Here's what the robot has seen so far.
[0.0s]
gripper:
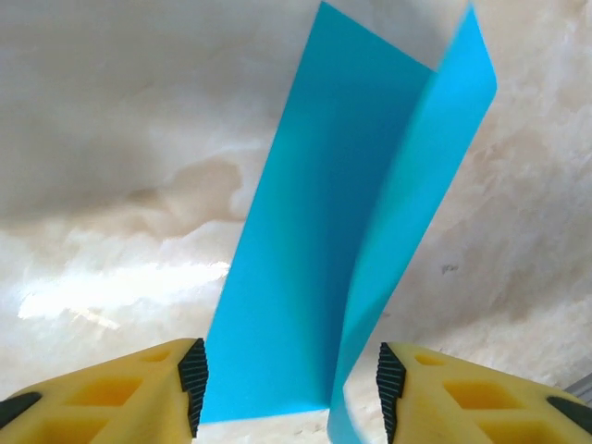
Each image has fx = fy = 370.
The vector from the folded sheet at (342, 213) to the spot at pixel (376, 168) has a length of 25 millimetres.
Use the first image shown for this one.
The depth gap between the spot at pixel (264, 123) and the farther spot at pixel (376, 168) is 32 millimetres.
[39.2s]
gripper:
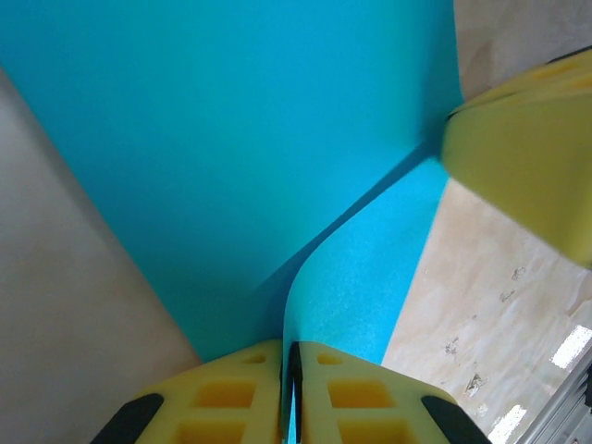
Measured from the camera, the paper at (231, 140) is 70 millimetres away.
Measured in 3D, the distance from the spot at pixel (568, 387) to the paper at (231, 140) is 313 millimetres.
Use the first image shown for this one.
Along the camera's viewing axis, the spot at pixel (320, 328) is 189 millimetres out.
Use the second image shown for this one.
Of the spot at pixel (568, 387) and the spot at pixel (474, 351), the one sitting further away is the spot at pixel (568, 387).
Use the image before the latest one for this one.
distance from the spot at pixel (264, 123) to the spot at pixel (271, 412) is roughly 152 millimetres
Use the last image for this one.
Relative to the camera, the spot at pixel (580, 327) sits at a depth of 232 millimetres.
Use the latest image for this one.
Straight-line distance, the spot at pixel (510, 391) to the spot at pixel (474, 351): 66 millimetres.
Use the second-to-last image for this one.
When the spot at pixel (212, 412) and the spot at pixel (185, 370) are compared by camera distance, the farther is the spot at pixel (212, 412).
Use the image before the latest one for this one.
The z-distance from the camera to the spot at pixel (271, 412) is 196 millimetres.
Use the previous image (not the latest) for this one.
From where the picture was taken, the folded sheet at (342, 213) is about 167 millimetres away.
